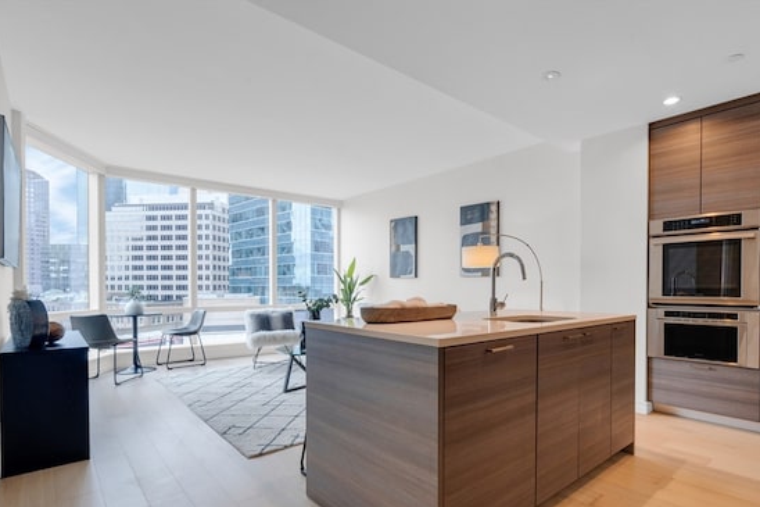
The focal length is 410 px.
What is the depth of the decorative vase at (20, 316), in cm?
231.1
